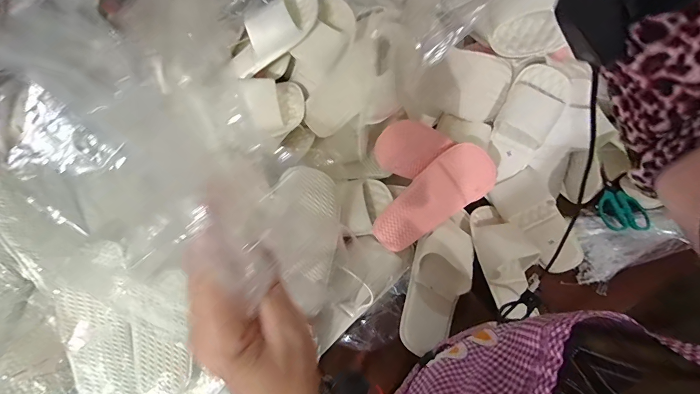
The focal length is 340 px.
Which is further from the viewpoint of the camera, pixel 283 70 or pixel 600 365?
pixel 283 70

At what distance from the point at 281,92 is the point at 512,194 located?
1.583 feet

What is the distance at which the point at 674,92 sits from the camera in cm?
26.7

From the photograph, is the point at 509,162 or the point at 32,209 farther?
the point at 509,162

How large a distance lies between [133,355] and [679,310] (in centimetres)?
60.0

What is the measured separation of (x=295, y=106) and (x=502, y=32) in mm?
375

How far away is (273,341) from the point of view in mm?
183

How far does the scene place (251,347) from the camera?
0.584 ft

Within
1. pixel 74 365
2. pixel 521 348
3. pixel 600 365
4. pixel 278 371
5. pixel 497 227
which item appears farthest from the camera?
pixel 497 227

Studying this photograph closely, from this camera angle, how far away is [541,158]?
2.150 ft

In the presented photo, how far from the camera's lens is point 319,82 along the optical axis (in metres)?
0.645

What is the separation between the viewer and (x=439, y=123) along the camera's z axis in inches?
26.03

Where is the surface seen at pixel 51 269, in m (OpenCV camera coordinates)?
(-0.421, 0.101, 0.485)

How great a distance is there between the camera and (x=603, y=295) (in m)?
0.601

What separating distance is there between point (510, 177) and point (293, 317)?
0.582m

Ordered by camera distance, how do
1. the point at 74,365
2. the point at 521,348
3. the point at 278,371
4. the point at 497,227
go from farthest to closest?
the point at 497,227
the point at 74,365
the point at 521,348
the point at 278,371

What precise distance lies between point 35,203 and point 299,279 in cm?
39.4

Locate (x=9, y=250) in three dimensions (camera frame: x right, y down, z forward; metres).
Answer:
(-0.460, 0.072, 0.466)

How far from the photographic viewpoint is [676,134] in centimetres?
27.5

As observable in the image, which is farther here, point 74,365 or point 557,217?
point 557,217

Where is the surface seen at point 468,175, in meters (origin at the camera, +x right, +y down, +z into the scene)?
(0.201, -0.036, 0.584)

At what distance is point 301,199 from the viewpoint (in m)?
0.540

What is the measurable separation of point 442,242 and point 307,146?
30.2 centimetres
